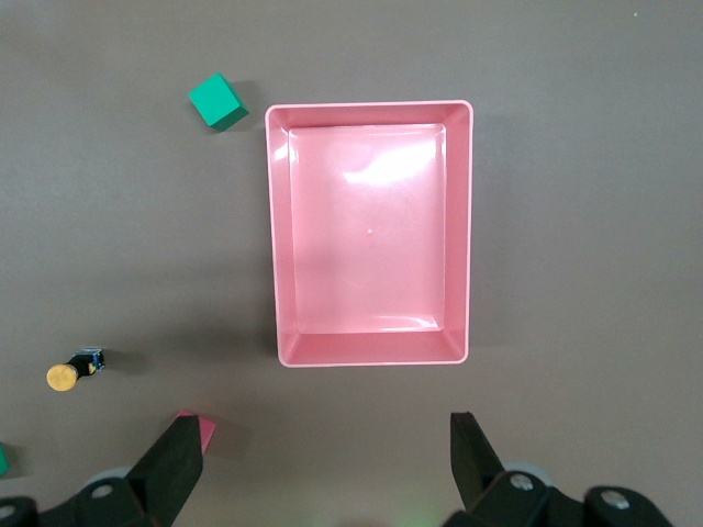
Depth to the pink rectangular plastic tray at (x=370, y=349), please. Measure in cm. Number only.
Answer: 58.3
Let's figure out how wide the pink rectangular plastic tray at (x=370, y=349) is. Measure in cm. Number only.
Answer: 24.6
